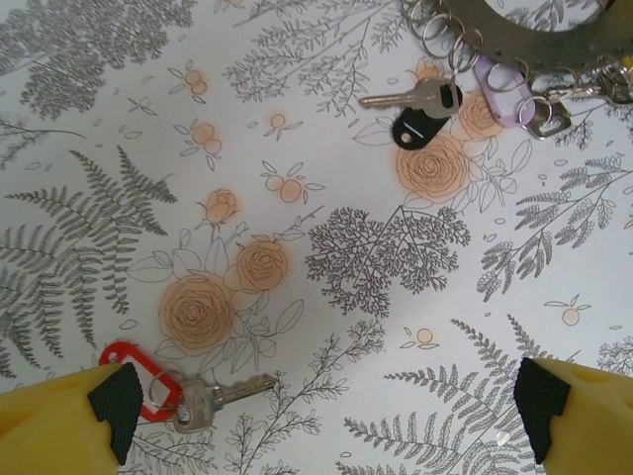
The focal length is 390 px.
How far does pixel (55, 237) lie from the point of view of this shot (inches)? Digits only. 8.3
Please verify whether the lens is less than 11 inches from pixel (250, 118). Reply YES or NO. YES
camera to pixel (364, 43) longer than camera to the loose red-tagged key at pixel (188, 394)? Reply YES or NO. YES
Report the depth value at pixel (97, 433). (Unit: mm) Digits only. 78
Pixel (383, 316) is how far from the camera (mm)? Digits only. 194
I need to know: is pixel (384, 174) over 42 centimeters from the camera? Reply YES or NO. NO
